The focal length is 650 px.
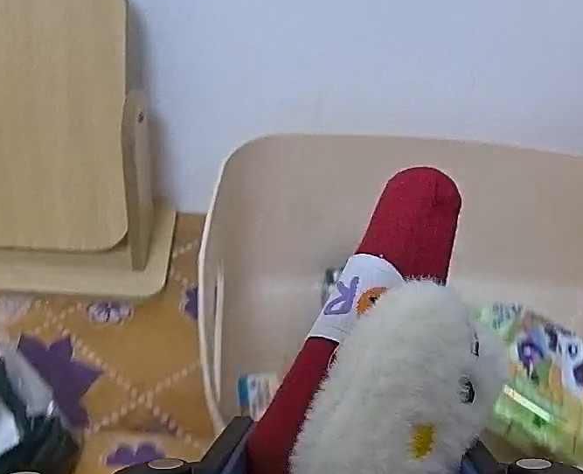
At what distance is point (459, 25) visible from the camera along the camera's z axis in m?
0.378

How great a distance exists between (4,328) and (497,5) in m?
0.372

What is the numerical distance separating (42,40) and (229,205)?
146 millimetres

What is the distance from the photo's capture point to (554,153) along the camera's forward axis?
36.9 cm

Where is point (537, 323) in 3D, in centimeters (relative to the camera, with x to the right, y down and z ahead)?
(13.6, 4.6, 34.2)

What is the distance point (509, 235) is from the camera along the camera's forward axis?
0.407 metres

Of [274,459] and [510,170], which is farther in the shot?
[510,170]

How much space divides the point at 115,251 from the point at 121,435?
0.137 metres

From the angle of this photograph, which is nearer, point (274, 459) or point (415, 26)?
point (274, 459)

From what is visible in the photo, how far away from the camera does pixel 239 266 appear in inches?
15.89

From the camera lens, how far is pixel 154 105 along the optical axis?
1.375 feet

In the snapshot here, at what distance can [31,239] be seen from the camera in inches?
16.41

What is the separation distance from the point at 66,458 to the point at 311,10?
29.0 centimetres

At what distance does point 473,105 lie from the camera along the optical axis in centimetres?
41.4

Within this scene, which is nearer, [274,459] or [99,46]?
[274,459]

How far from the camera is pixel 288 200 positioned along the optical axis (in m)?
0.386

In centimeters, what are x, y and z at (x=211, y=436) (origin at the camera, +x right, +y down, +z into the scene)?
(-4.6, 11.1, 35.2)

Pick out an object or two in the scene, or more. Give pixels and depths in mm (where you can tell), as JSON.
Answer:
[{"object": "white-and-red plush toy", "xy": [378, 406]}, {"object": "cream bin", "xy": [528, 162], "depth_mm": 373}, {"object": "wooden mirror stand", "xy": [31, 116]}]
